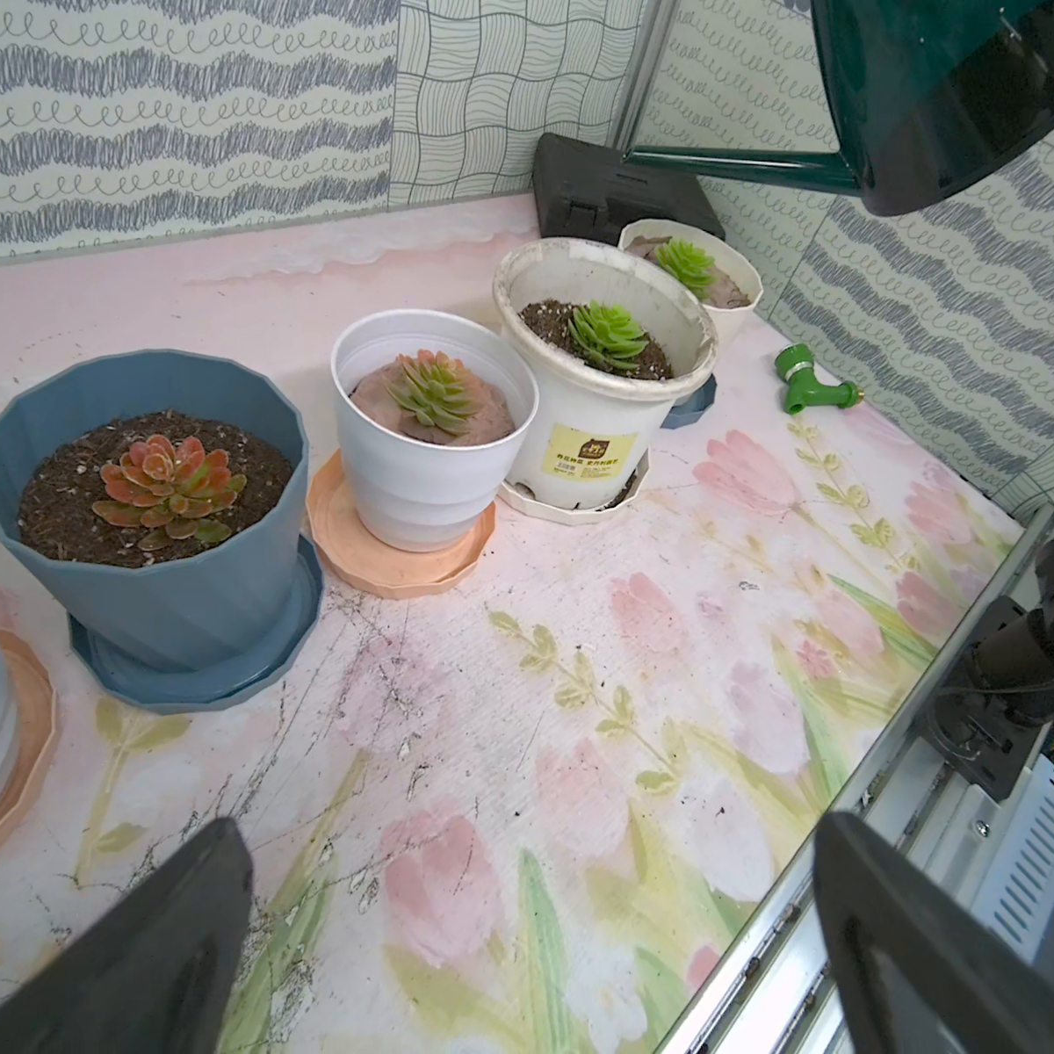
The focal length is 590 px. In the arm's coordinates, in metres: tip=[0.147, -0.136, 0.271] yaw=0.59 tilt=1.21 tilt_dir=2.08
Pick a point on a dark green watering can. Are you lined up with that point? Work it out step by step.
Dark green watering can: at (949, 78)
Where the gripper would land, going straight down: (421, 1002)
Offset right in the picture ≈ 0.236 m
Offset up in the picture ≈ 0.376 m
Picture right, in the arm's axes = (cos(yaw), sin(yaw)) = (cos(0.59), sin(0.59)) = (0.831, 0.556)
Picture up, in the arm's axes = (-sin(yaw), cos(yaw)) = (-0.556, 0.831)
Move = offset right × picture right + offset up × picture up = 0.236 × (0.831, 0.556) + 0.376 × (-0.556, 0.831) = (-0.013, 0.444) m
New position = tip + move = (0.147, -0.136) + (-0.013, 0.444) = (0.134, 0.308) m
Length of the move = √((-0.013)² + 0.444²) = 0.444 m
Lined up (within 0.02 m)? 0.444 ≥ 0.02, so no
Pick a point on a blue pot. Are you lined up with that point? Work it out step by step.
Blue pot: at (188, 612)
Where the gripper would land, going straight down: (421, 1002)
Offset right in the picture ≈ -0.130 m
Offset up in the picture ≈ 0.127 m
Picture right, in the arm's axes = (cos(yaw), sin(yaw)) = (cos(0.59), sin(0.59)) = (0.831, 0.556)
Picture up, in the arm's axes = (-sin(yaw), cos(yaw)) = (-0.556, 0.831)
Move = offset right × picture right + offset up × picture up = -0.130 × (0.831, 0.556) + 0.127 × (-0.556, 0.831) = (-0.179, 0.033) m
New position = tip + move = (0.147, -0.136) + (-0.179, 0.033) = (-0.032, -0.103) m
Length of the move = √((-0.179)² + 0.033²) = 0.182 m
Lined up (within 0.02 m)? 0.182 ≥ 0.02, so no
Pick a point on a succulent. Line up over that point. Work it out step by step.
Succulent: at (170, 485)
Where the gripper would land, going straight down: (421, 1002)
Offset right in the picture ≈ -0.153 m
Offset up in the picture ≈ 0.179 m
Picture right, in the arm's axes = (cos(yaw), sin(yaw)) = (cos(0.59), sin(0.59)) = (0.831, 0.556)
Picture up, in the arm's axes = (-sin(yaw), cos(yaw)) = (-0.556, 0.831)
Move = offset right × picture right + offset up × picture up = -0.153 × (0.831, 0.556) + 0.179 × (-0.556, 0.831) = (-0.227, 0.064) m
New position = tip + move = (0.147, -0.136) + (-0.227, 0.064) = (-0.080, -0.072) m
Length of the move = √((-0.227)² + 0.064²) = 0.236 m
Already lined up (within 0.02 m)? 0.236 ≥ 0.02, so no
